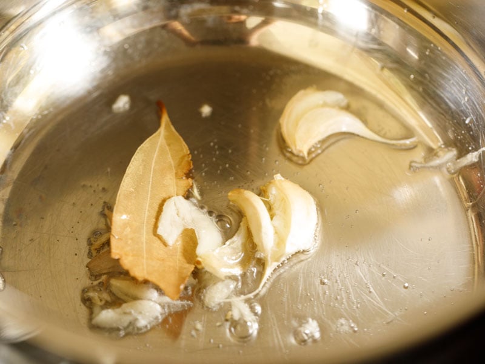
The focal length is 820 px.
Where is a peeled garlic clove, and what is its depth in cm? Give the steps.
Position in the image: (333, 127)
Edges: (297, 127), (415, 139)
Span in pixels = √((415 − 297)² + (139 − 127)²) = 119 px
Physical span ≈ 3.5 cm
Distance from the camera = focal length × physical span ÷ span in pixels = 820 × 3.5 ÷ 119 = 24.1 cm
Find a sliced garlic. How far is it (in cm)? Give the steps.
Position in the image: (323, 123)
Edges: (280, 117), (416, 140)
Span in pixels = √((416 − 280)² + (140 − 117)²) = 138 px
Physical span ≈ 4.1 cm
Distance from the camera = focal length × physical span ÷ span in pixels = 820 × 4.1 ÷ 138 = 24.4 cm
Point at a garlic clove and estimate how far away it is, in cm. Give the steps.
Position in the image: (279, 222)
Edges: (257, 293), (282, 177)
Span in pixels = √((282 − 257)² + (293 − 177)²) = 119 px
Physical span ≈ 3.2 cm
Distance from the camera = focal length × physical span ÷ span in pixels = 820 × 3.2 ÷ 119 = 22.1 cm
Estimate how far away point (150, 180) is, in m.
0.221
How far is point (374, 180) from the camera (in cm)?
23.5
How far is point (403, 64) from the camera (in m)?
0.263
